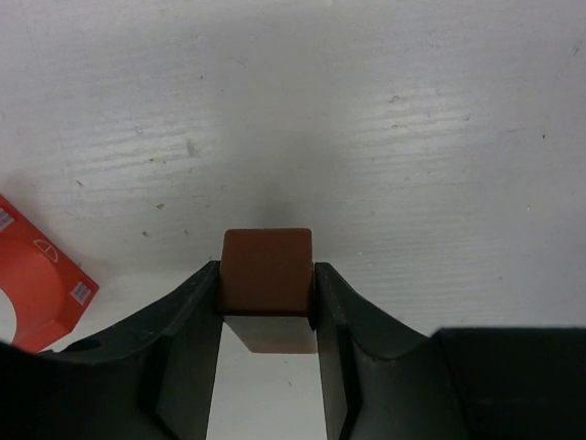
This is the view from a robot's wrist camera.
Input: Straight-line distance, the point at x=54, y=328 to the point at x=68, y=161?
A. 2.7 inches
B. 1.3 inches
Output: A
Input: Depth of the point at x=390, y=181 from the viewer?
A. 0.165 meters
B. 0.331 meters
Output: A
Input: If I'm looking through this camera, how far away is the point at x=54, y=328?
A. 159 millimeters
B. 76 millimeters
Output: A
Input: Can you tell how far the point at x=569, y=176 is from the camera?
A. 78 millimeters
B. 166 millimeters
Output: B
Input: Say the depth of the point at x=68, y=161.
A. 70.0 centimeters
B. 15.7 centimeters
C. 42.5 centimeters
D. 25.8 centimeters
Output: B
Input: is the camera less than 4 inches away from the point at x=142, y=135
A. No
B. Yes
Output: A
